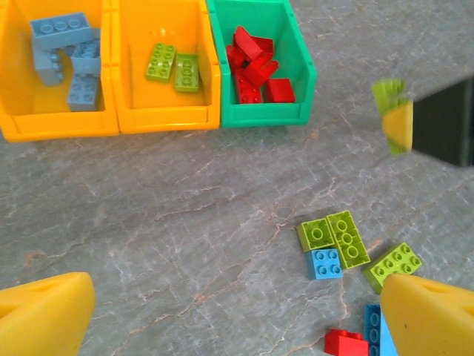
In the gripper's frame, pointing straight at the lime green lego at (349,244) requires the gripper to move down.
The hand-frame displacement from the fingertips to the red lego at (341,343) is 10.4 centimetres right, 19.8 centimetres down and 11.9 centimetres forward.
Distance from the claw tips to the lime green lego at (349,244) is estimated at 28.7 centimetres.
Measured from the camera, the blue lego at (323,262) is 32.8 centimetres away.
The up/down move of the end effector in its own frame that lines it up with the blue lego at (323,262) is 15.7 centimetres down.
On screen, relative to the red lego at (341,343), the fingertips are higher.
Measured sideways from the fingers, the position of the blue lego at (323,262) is 9.8 centimetres right.
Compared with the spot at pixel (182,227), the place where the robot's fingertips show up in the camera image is lower.
